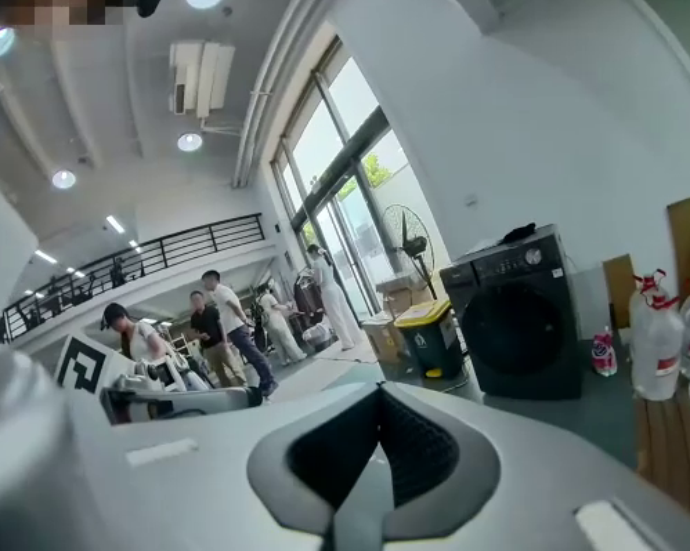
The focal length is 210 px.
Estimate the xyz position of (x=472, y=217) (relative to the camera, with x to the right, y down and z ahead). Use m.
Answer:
(1.039, -0.496, 1.502)

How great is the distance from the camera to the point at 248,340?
8.736ft

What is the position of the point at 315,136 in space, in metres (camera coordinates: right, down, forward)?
(-0.587, -2.500, 3.423)

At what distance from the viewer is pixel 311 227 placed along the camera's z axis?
169.57 inches

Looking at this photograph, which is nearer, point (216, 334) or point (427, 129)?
point (427, 129)

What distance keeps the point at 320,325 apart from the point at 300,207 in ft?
8.06

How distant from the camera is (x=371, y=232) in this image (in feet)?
9.88

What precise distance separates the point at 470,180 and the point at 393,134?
4.273ft

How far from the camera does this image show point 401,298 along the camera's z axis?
7.156ft

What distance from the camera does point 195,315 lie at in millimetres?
2921

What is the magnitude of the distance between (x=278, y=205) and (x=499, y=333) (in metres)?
5.23

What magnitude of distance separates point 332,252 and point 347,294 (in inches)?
34.31

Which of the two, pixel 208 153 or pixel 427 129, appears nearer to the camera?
pixel 427 129

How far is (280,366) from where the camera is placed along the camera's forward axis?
3.78 meters

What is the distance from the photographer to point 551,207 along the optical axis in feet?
3.21

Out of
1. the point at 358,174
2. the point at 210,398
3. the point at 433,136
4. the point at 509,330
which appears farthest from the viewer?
the point at 358,174

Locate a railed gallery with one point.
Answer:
(148, 256)

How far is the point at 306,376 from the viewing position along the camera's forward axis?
2.77 meters
